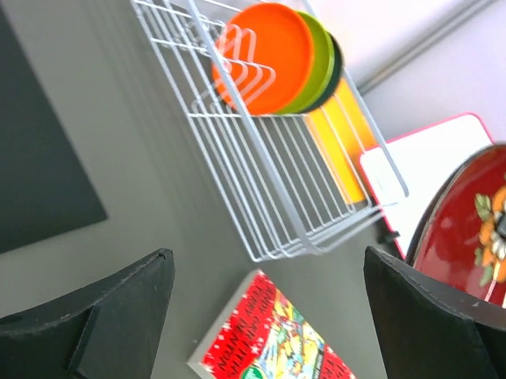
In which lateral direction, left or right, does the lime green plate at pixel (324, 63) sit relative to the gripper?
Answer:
Right, I think.
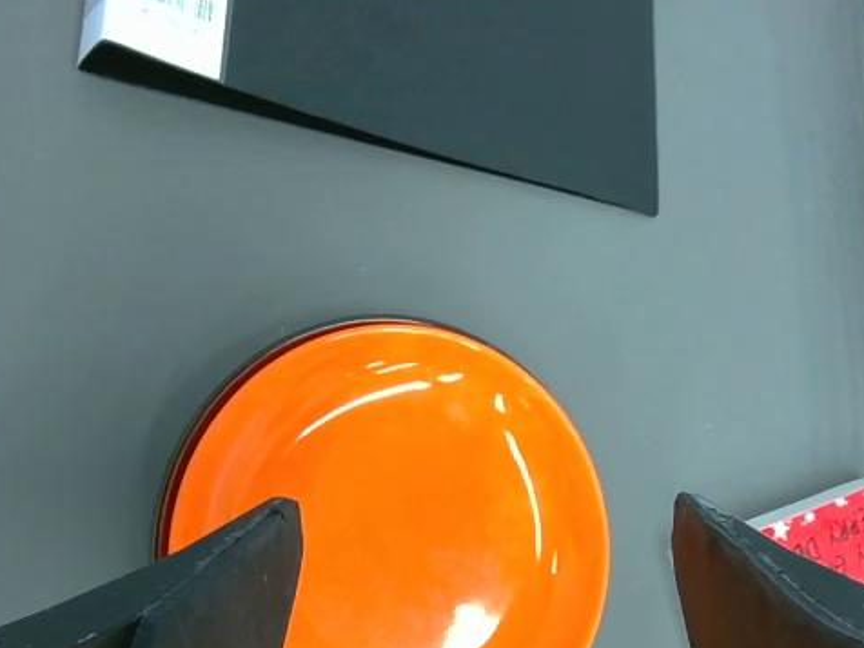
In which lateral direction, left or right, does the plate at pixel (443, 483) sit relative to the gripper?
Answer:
Left, I think.
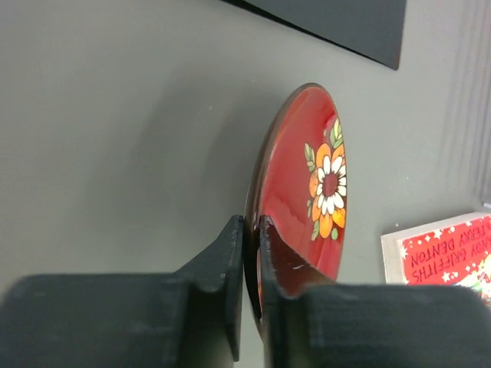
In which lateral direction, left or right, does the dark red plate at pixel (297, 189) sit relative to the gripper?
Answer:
Right, I think.
